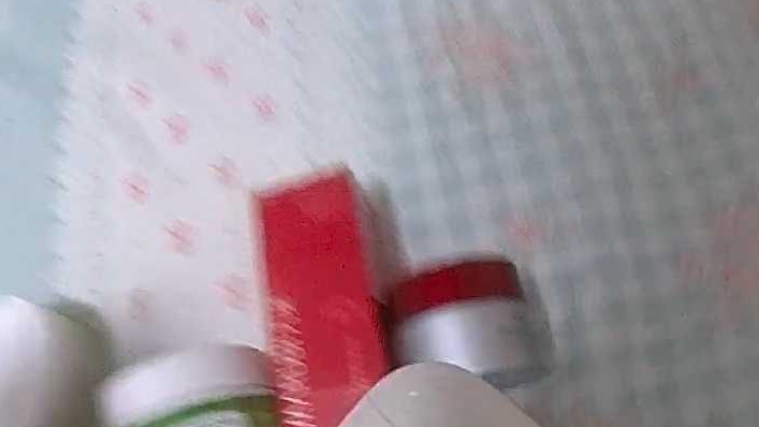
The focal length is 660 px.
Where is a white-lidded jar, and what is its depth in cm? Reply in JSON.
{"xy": [187, 421], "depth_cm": 22.2}
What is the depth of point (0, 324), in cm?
24.4
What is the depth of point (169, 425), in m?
0.221
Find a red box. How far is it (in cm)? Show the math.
Position in the image: (318, 241)
Opposite edges: (268, 312), (380, 300)
Span in pixels = √((380 − 268)² + (312 − 300)²) = 113 px
True span ≈ 4.2 cm
Depth = focal length × true span / span in pixels = 660 × 4.2 / 113 = 24.5 cm
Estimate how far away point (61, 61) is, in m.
0.326
